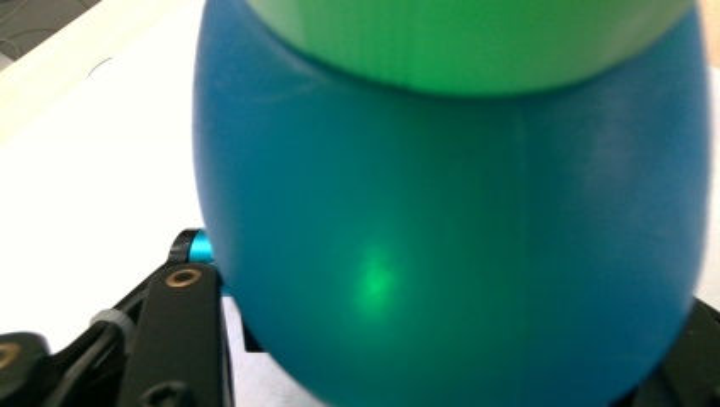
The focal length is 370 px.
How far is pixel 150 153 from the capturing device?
0.23 meters

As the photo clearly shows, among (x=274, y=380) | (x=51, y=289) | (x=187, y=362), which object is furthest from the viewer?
(x=51, y=289)

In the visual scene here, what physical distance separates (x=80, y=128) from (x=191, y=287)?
230 millimetres

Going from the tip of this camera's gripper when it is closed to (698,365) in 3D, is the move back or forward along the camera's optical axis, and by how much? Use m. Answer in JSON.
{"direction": "back", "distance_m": 0.057}

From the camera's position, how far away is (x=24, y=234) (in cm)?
20.7

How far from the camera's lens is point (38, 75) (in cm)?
28.0

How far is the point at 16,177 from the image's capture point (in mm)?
222

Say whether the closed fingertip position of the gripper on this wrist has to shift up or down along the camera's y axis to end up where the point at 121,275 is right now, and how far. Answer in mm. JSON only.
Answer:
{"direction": "down", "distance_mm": 31}

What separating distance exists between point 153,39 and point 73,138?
0.09m

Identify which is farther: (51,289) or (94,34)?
(94,34)

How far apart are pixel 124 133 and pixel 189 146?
4.5cm

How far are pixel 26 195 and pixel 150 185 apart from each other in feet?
0.24

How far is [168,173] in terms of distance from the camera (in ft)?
0.72

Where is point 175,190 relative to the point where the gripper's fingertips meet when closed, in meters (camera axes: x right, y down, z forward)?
(-0.118, -0.015, 0.101)

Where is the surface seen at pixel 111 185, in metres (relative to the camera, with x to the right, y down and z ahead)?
(-0.148, -0.011, 0.218)

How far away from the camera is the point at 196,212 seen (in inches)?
8.24

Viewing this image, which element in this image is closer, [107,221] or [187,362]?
[187,362]

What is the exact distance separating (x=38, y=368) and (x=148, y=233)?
16.5 centimetres

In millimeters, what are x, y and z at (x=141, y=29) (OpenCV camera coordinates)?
(-165, -131, 276)

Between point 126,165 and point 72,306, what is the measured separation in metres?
0.08

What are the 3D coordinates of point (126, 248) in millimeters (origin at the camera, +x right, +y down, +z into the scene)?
(-129, 25, 201)

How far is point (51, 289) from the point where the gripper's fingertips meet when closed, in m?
0.19

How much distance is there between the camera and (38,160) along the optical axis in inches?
8.92

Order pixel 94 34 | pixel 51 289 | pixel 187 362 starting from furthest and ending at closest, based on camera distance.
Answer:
pixel 94 34 → pixel 51 289 → pixel 187 362

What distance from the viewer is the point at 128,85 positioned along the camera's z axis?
249mm

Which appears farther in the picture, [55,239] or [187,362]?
[55,239]

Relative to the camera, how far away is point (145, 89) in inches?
9.74
